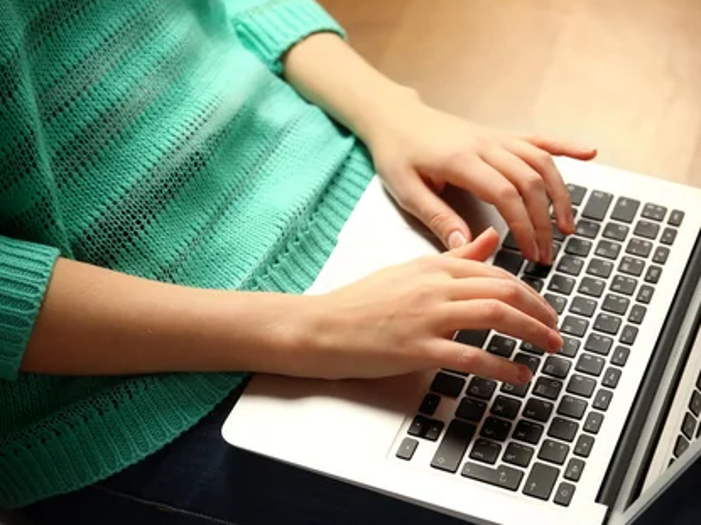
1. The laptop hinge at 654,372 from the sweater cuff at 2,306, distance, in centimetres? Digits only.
44.2
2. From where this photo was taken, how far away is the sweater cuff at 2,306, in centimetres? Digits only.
105.6
